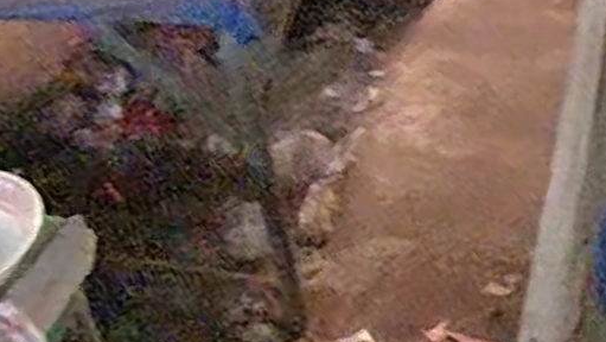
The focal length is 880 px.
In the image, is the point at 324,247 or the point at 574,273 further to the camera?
the point at 324,247

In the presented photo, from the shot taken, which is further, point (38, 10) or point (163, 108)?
point (163, 108)

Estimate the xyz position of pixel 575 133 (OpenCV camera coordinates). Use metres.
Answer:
(0.371, -0.051, 1.180)

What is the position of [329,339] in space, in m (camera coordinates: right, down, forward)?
(0.064, 0.410, 2.159)

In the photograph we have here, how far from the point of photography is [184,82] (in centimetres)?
280.6

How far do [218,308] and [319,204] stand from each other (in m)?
0.40

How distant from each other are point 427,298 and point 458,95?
862 mm

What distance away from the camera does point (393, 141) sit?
2.74 meters

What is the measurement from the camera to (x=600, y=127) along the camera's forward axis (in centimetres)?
118.9

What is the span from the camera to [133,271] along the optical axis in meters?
2.55

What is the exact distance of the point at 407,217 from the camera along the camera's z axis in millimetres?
2487

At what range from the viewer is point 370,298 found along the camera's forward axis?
2354 millimetres

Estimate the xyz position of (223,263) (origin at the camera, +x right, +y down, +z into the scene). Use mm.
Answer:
(-223, 258, 2480)

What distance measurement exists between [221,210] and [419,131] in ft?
2.26

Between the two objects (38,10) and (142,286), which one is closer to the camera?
(38,10)

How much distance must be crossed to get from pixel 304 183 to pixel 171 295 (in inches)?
19.15

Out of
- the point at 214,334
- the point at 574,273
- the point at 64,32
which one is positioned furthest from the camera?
the point at 64,32

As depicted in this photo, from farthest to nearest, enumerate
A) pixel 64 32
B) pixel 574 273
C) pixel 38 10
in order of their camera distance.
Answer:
pixel 64 32 → pixel 38 10 → pixel 574 273

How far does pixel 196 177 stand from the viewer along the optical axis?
280.4 centimetres

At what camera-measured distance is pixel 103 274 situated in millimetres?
2487

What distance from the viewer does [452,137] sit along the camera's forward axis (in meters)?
2.78

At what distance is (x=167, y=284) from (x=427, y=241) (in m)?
0.74

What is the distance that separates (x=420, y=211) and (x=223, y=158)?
688mm
